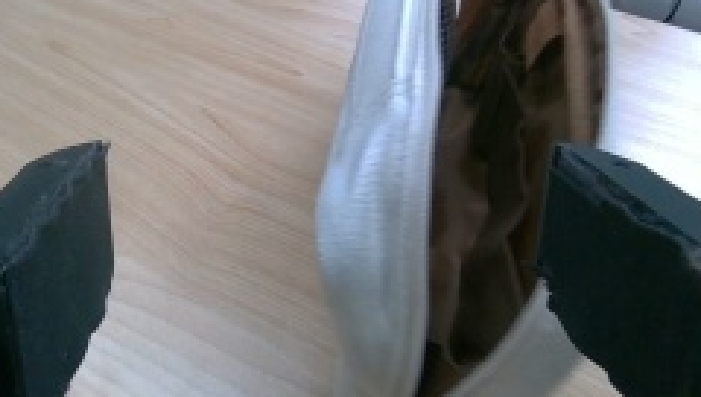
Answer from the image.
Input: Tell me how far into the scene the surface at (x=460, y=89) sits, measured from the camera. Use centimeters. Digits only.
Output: 33.9
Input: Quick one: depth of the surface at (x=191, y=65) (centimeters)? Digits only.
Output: 35.2
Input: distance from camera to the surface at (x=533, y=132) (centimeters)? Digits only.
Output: 22.7
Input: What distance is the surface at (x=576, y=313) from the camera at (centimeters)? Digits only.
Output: 9.7
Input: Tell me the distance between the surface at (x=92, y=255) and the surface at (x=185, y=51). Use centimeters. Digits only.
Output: 29.5
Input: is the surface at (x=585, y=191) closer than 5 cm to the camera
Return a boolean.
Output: False
